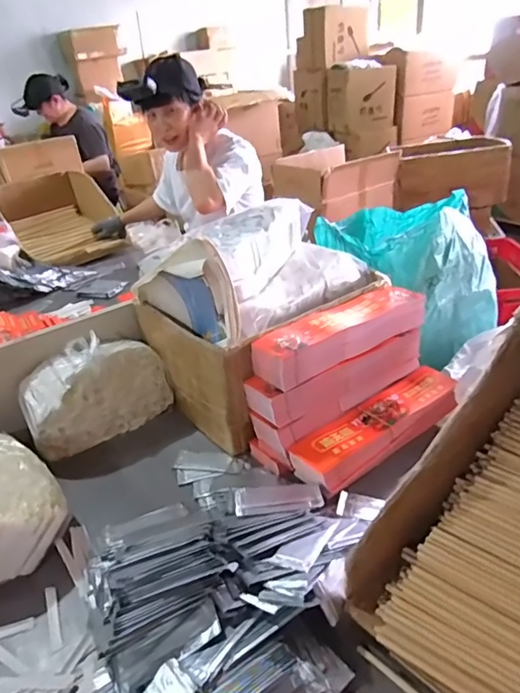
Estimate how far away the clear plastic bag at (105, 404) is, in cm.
94.0
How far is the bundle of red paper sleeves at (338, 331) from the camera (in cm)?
85.4
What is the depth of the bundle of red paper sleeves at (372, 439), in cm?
85.8
